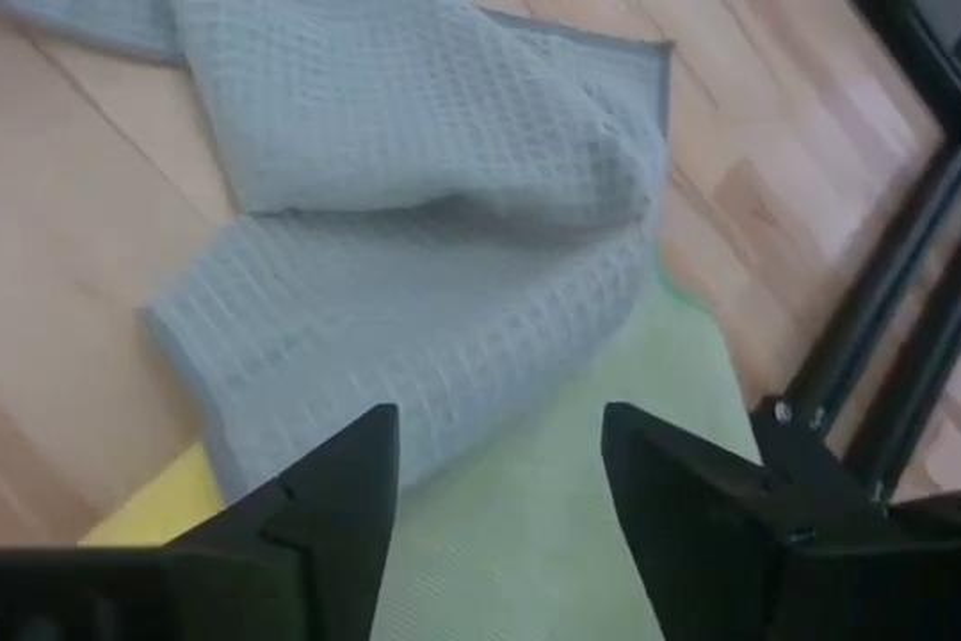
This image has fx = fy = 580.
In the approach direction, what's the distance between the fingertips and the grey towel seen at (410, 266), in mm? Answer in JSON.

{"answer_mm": 133}

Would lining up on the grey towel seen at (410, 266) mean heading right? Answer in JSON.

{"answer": false}

